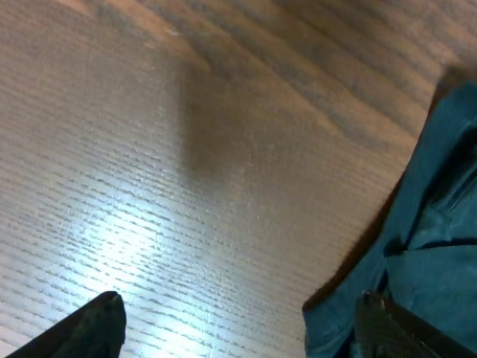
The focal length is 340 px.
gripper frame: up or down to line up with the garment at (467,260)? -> down
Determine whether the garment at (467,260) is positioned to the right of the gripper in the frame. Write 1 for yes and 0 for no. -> 1
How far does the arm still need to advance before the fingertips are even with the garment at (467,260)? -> 9.7 centimetres
